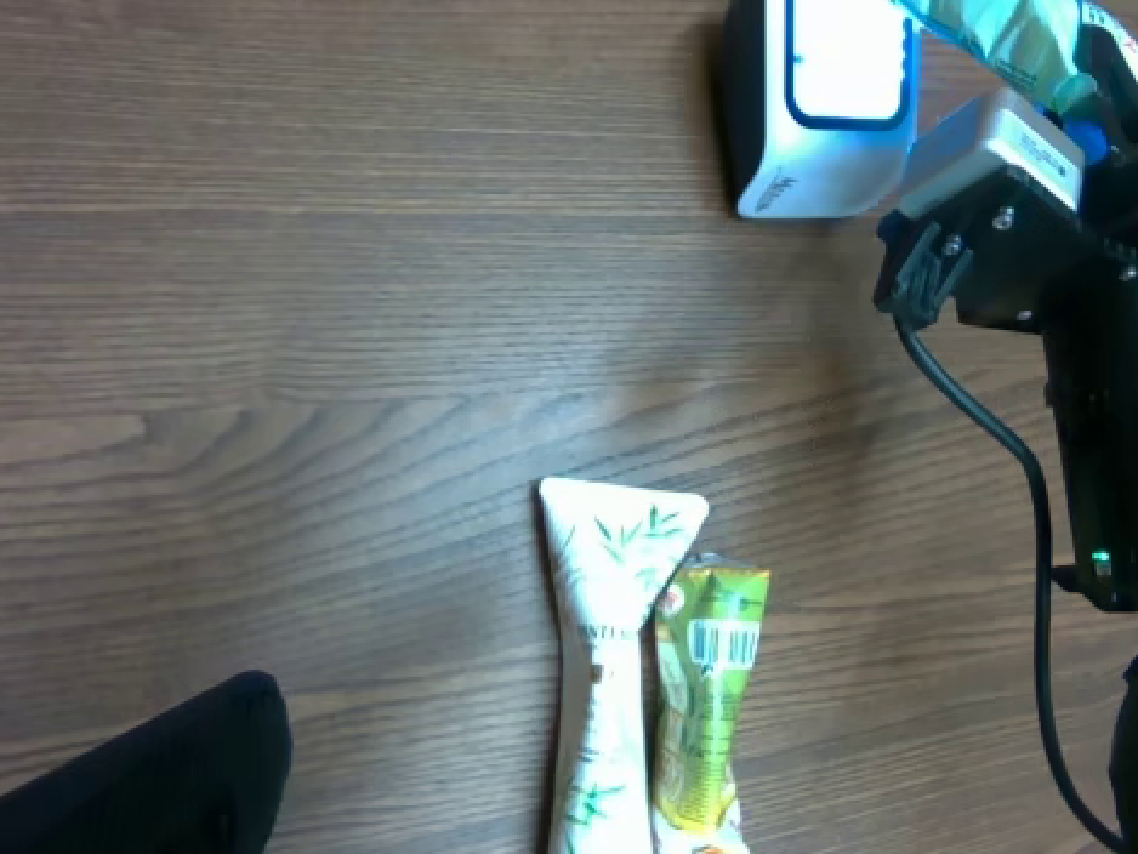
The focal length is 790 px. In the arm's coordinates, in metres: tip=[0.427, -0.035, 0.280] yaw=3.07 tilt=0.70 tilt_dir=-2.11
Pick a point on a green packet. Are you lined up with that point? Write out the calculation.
Green packet: at (714, 595)
Spot straight below the gripper: (462, 602)
Error right in the image: about 0.098 m
Error up in the image: about 0.006 m
Image right, in the arm's axes = (cos(yaw), sin(yaw)) = (cos(3.07), sin(3.07)) = (-0.997, 0.072)
Image up, in the arm's axes = (-sin(yaw), cos(yaw)) = (-0.072, -0.997)
Move = error right * image right + error up * image up = 0.098 * (-0.997, 0.072) + 0.006 * (-0.072, -0.997) = (-0.098, 0.001) m
New position = tip + move = (0.427, -0.035) + (-0.098, 0.001) = (0.329, -0.034) m
Distance to move = sqrt((-0.098)^2 + 0.001^2) = 0.098 m
Lined up (within 0.02 m)? 0.098 >= 0.02, so no
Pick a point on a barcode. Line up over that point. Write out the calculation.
Barcode: at (724, 641)
Spot straight below the gripper: (462, 602)
Error right in the image: about 0.101 m
Error up in the image: about -0.013 m
Image right, in the arm's axes = (cos(yaw), sin(yaw)) = (cos(3.07), sin(3.07)) = (-0.997, 0.072)
Image up, in the arm's axes = (-sin(yaw), cos(yaw)) = (-0.072, -0.997)
Move = error right * image right + error up * image up = 0.101 * (-0.997, 0.072) + (-0.013) * (-0.072, -0.997) = (-0.100, 0.020) m
New position = tip + move = (0.427, -0.035) + (-0.100, 0.020) = (0.327, -0.015) m
Distance to move = sqrt((-0.100)^2 + 0.020^2) = 0.102 m
Lined up before the move (within 0.02 m)? 0.102 >= 0.02, so no
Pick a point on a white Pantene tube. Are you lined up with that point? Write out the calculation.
White Pantene tube: at (622, 530)
Spot straight below the gripper: (462, 602)
Error right in the image: about 0.066 m
Error up in the image: about 0.034 m
Image right, in the arm's axes = (cos(yaw), sin(yaw)) = (cos(3.07), sin(3.07)) = (-0.997, 0.072)
Image up, in the arm's axes = (-sin(yaw), cos(yaw)) = (-0.072, -0.997)
Move = error right * image right + error up * image up = 0.066 * (-0.997, 0.072) + 0.034 * (-0.072, -0.997) = (-0.068, -0.029) m
New position = tip + move = (0.427, -0.035) + (-0.068, -0.029) = (0.359, -0.064) m
Distance to move = sqrt((-0.068)^2 + (-0.029)^2) = 0.074 m
Lined up (within 0.02 m)? 0.074 >= 0.02, so no
